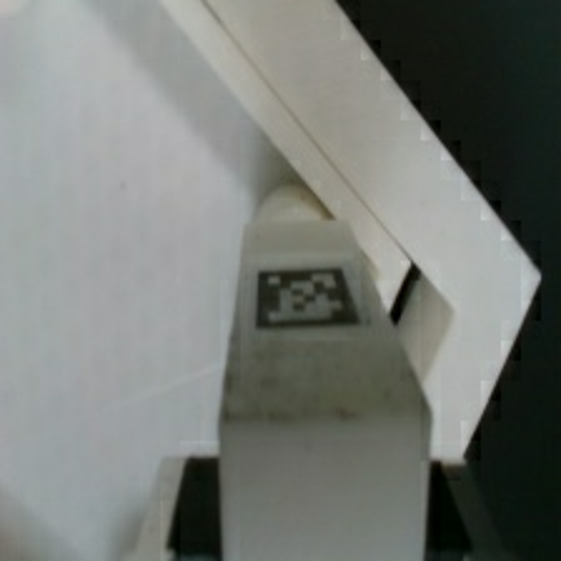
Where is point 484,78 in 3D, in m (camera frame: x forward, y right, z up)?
(0.138, 0.069, 0.039)

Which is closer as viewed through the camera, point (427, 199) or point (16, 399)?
point (427, 199)

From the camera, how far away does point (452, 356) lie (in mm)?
122

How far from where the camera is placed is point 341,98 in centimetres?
11.0

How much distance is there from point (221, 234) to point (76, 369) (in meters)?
0.06

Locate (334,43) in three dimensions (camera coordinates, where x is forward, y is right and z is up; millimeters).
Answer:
(107, 13, 35)

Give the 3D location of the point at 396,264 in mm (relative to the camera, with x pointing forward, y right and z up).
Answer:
(117, 33, 2)

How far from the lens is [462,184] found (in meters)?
0.11

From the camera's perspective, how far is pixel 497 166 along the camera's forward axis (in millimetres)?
143

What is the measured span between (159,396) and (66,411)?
35mm

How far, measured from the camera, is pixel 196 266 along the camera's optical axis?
0.465 ft

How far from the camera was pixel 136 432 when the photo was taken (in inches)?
5.94

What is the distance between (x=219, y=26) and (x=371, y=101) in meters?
0.04

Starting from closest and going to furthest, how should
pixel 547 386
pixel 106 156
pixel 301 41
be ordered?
1. pixel 301 41
2. pixel 106 156
3. pixel 547 386

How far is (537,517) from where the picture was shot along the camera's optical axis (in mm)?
165

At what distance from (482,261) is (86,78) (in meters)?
0.13

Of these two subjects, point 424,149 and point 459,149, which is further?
point 459,149

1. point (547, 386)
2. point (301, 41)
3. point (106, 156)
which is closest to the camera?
point (301, 41)

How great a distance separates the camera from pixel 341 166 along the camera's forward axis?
0.11 m

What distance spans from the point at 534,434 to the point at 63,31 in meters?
0.19

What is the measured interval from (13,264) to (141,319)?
45 millimetres

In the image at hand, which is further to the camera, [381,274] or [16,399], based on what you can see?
[16,399]

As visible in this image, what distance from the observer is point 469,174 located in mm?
143
